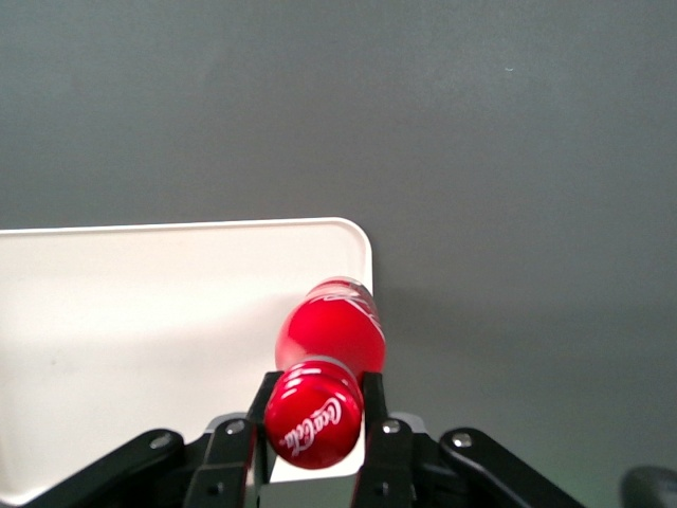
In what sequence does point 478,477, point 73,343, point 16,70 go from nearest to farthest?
point 478,477 → point 16,70 → point 73,343

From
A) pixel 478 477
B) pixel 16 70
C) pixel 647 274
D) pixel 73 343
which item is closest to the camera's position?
pixel 478 477

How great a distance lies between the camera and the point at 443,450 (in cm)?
10.2

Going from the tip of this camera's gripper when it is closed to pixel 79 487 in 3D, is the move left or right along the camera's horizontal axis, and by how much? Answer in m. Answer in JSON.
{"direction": "left", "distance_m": 0.048}

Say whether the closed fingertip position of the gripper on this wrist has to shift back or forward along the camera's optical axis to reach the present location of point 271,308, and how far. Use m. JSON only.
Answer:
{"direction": "forward", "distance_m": 0.246}

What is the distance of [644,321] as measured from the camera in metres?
0.431

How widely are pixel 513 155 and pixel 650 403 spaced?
1.056 feet

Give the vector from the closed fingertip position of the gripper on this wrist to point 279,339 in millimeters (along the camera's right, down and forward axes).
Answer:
(-19, -14, 32)

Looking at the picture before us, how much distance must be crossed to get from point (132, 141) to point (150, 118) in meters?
0.027

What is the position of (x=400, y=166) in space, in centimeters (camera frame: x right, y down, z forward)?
(5.4, -8.3, 38.6)

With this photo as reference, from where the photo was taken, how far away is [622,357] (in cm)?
43.7

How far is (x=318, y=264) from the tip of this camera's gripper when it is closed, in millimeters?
246

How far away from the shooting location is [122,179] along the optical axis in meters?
0.372

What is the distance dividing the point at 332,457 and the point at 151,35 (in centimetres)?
38.0

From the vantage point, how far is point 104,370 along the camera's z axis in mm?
402

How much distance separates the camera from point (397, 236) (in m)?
0.398

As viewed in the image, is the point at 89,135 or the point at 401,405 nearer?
the point at 89,135

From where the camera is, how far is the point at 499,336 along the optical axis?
16.65 inches

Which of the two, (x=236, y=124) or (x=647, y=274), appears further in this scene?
(x=647, y=274)

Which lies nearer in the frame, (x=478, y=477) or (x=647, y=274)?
(x=478, y=477)

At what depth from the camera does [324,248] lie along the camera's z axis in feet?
1.293

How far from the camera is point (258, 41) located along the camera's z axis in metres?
0.359

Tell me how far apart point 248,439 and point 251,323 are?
0.300 m

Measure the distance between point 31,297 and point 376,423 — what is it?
1.350ft

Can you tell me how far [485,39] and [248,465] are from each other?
1.310ft

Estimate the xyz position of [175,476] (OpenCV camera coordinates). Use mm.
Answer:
(-34, 46, 83)

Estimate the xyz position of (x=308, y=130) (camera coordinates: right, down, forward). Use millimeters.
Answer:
(-32, -114, 375)
